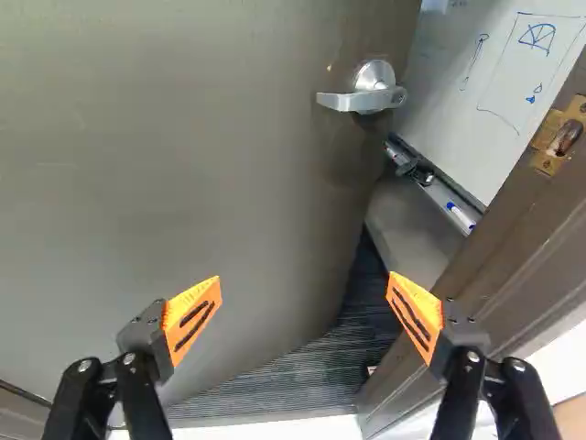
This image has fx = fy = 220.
- the white whiteboard at column 513, row 82 camera distance: 20.7 in
- nearer to lens (the surface at column 167, row 404 / the surface at column 255, row 245): the surface at column 255, row 245
- the surface at column 355, row 115 depth (from camera): 15.5 in
